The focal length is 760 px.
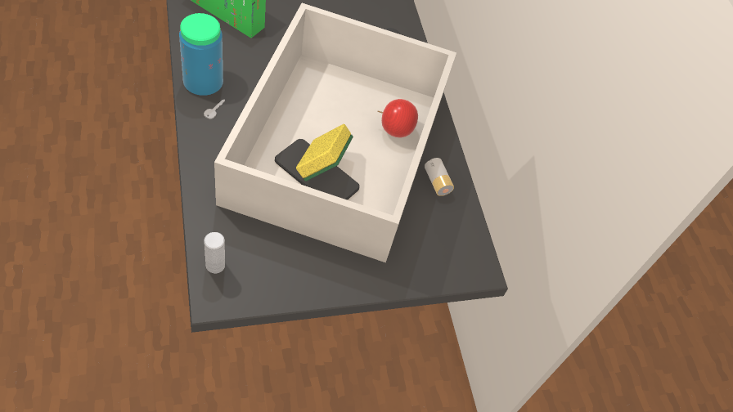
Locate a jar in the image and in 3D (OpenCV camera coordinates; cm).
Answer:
[201,54], at (-28.4, -26.1, 130.2)

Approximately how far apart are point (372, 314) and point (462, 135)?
1.949 ft

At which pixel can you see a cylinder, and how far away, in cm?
(214, 252), 114.0 cm

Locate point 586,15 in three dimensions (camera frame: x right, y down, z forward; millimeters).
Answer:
(398, -345, 1365)

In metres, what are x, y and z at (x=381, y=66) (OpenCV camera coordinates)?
(0.029, -0.267, 1.446)

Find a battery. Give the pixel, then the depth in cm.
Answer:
(438,176), 132.7 cm

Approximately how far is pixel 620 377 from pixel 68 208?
1720 mm

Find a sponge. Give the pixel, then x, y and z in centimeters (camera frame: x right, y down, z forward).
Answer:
(325, 152), at (-6.7, -8.7, 123.1)

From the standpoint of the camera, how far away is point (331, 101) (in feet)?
4.682

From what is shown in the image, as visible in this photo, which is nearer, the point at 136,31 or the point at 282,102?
the point at 282,102

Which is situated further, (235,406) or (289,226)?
(235,406)

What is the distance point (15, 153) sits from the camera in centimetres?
235.8

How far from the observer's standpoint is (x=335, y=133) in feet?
4.235

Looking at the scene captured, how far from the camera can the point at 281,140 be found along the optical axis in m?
1.359

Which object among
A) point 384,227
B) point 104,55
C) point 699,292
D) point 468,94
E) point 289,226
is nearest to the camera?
point 384,227

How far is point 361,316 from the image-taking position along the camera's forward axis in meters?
2.212

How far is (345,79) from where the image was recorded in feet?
4.802

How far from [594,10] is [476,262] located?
0.498m

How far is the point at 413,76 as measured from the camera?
1.442 metres

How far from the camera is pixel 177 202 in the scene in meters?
2.341

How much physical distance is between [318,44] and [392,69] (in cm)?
14.9
